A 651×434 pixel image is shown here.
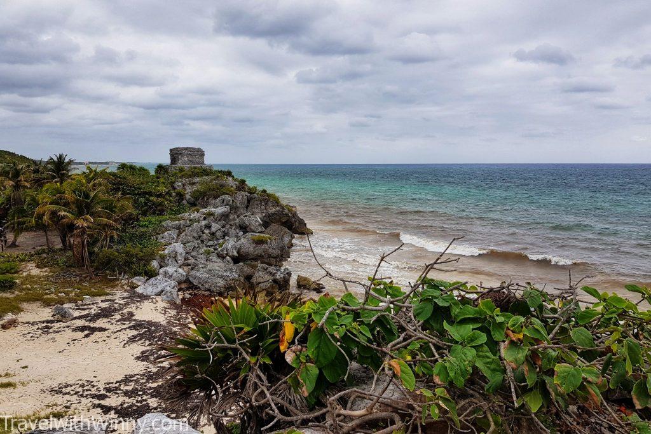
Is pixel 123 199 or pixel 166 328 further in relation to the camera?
pixel 123 199

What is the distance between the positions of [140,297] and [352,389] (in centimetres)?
1185

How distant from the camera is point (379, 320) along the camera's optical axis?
2.29m

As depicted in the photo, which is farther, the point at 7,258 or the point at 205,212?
the point at 205,212

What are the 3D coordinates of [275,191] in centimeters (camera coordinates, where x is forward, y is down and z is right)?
(6359, -454, -890)

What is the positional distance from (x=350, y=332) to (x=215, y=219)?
19.4 metres

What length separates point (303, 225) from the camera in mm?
27484

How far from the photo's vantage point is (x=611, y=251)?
20719mm

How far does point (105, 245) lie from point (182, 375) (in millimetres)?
14347

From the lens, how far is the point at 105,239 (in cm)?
1501

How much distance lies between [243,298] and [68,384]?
6783 millimetres

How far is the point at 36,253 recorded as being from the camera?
15.8 metres

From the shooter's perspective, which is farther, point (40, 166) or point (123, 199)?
point (40, 166)

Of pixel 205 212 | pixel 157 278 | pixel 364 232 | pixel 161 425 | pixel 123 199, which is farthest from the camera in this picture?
pixel 364 232

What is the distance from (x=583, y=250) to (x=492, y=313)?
78.4ft

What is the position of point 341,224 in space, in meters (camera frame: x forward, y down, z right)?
(31.23, 0.67, 1.36)

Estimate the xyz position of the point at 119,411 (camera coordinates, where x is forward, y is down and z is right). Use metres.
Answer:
(6.25, 3.41, -3.61)

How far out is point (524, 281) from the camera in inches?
652

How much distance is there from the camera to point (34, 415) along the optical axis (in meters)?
5.90

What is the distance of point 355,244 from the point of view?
2364 centimetres

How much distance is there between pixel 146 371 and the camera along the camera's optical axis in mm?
7672

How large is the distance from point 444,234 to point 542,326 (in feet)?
83.2

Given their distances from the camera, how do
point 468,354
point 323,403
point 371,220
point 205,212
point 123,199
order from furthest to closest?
point 371,220
point 205,212
point 123,199
point 323,403
point 468,354
